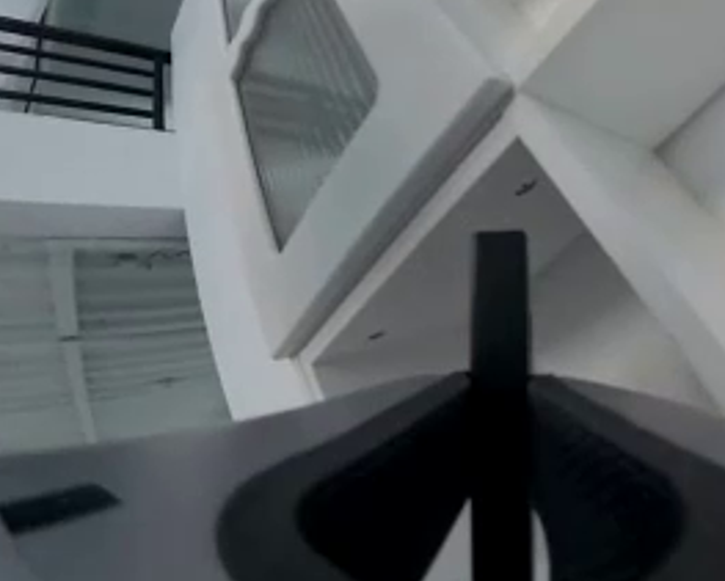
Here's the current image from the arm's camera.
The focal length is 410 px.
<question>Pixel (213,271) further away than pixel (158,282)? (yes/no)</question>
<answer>No.</answer>
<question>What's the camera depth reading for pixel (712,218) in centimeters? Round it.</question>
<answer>Approximately 27 centimetres.</answer>
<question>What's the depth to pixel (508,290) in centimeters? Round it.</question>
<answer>Approximately 11 centimetres.</answer>
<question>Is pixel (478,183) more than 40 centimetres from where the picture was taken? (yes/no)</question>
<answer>No.</answer>
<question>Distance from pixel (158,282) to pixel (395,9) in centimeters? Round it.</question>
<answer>Approximately 259 centimetres.</answer>
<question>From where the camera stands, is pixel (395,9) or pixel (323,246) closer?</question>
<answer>Pixel (395,9).</answer>
